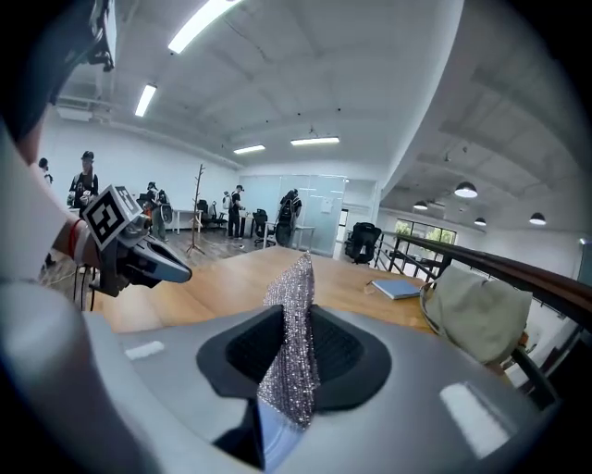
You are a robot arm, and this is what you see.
Question: Which is closer: pixel (289,183), pixel (398,230)?
a) pixel (398,230)
b) pixel (289,183)
Answer: b) pixel (289,183)

Question: What is the distance between the camera and pixel (247,250)?
a) 1.46 m
b) 3.12 m
Answer: b) 3.12 m

Question: how far away is pixel (261,140) from the camera in this shot
a) 8.59 m
b) 4.07 m
c) 38.24 m
d) 18.13 m
Answer: b) 4.07 m

Question: Depth check: is pixel (259,279) in front of pixel (255,290) from the camera's point of view?
a) Yes
b) No
Answer: b) No

Question: Need depth of pixel (239,226) from the camera.
a) 2.88 m
b) 4.14 m
Answer: b) 4.14 m

